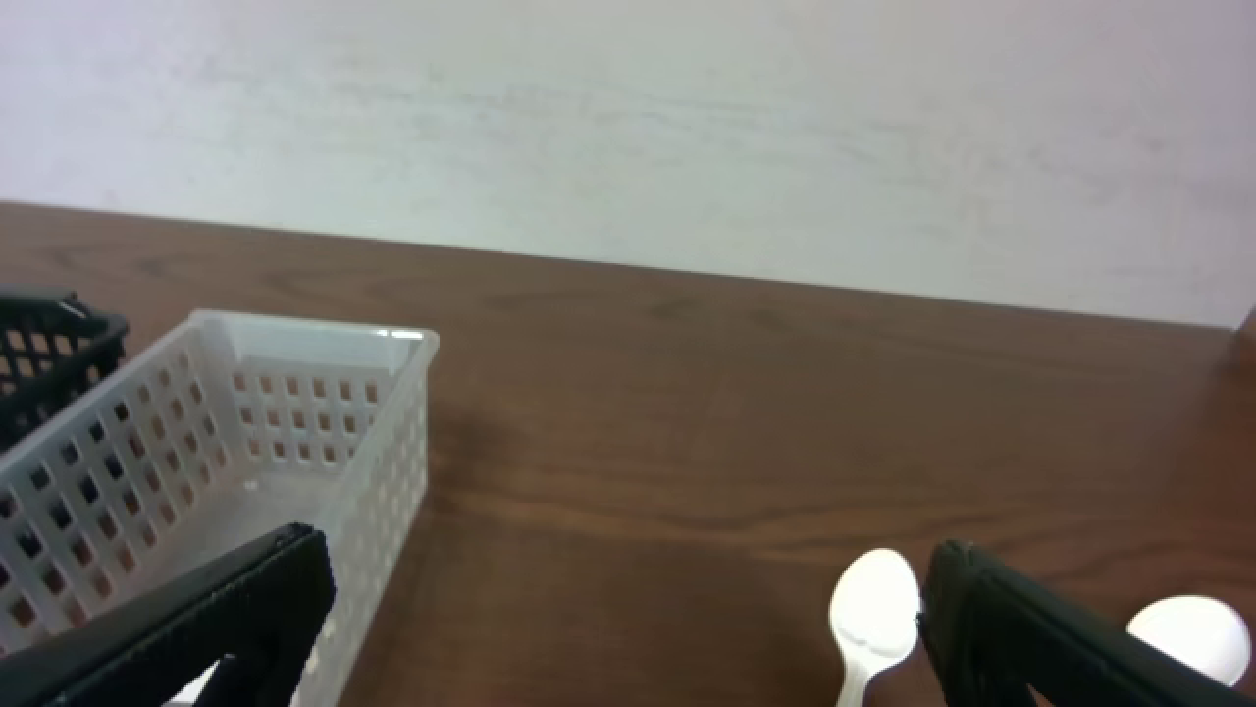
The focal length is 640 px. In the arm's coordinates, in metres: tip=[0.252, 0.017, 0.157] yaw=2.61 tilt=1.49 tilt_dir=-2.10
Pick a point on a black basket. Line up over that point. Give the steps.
Black basket: pixel (59, 336)
Where the gripper would land: below the picture
Gap right in the picture ≈ -0.271 m
Gap up in the picture ≈ 0.198 m
Picture right, in the arm's axes = (cos(yaw), sin(yaw)) = (cos(2.61), sin(2.61)) = (-0.862, 0.507)
Picture up, in the arm's axes = (-sin(yaw), cos(yaw)) = (-0.507, -0.862)
Move = gap right · picture right + gap up · picture up = -0.271 · (-0.862, 0.507) + 0.198 · (-0.507, -0.862) = (0.133, -0.308) m
Goal = tip + move = (0.252, 0.017) + (0.133, -0.308) = (0.385, -0.291) m
Length of the move = √(0.133² + (-0.308)²) = 0.335 m
Lined up before the move (within 0.02 m)? 0.335 ≥ 0.02, so no
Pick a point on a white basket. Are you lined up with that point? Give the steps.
White basket: pixel (250, 431)
Where the gripper would land: below the picture
Gap right in the picture ≈ -0.193 m
Gap up in the picture ≈ 0.201 m
Picture right, in the arm's axes = (cos(yaw), sin(yaw)) = (cos(2.61), sin(2.61)) = (-0.862, 0.507)
Picture up, in the arm's axes = (-sin(yaw), cos(yaw)) = (-0.507, -0.862)
Move = gap right · picture right + gap up · picture up = -0.193 · (-0.862, 0.507) + 0.201 · (-0.507, -0.862) = (0.064, -0.271) m
Goal = tip + move = (0.252, 0.017) + (0.064, -0.271) = (0.316, -0.254) m
Length of the move = √(0.064² + (-0.271)²) = 0.278 m
Lined up (within 0.02 m)? 0.278 ≥ 0.02, so no
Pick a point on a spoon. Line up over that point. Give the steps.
Spoon: pixel (874, 607)
Where the gripper would land: below the picture
Gap right in the picture ≈ 0.115 m
Gap up in the picture ≈ 0.127 m
Picture right, in the arm's axes = (cos(yaw), sin(yaw)) = (cos(2.61), sin(2.61)) = (-0.862, 0.507)
Picture up, in the arm's axes = (-sin(yaw), cos(yaw)) = (-0.507, -0.862)
Move = gap right · picture right + gap up · picture up = 0.115 · (-0.862, 0.507) + 0.127 · (-0.507, -0.862) = (-0.164, -0.051) m
Goal = tip + move = (0.252, 0.017) + (-0.164, -0.051) = (0.088, -0.034) m
Length of the move = √((-0.164)² + (-0.051)²) = 0.172 m
Lined up before the move (within 0.02 m)? 0.172 ≥ 0.02, so no
